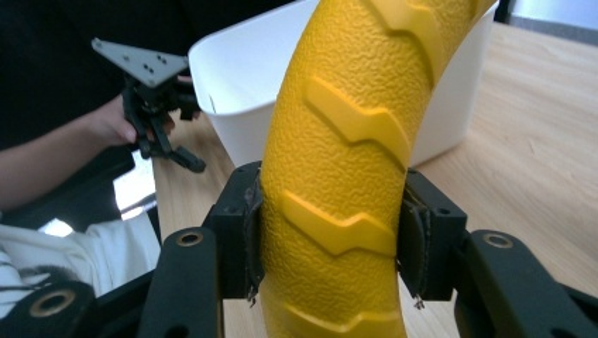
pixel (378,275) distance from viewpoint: 8 centimetres
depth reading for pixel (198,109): 40 centimetres
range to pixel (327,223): 7 centimetres
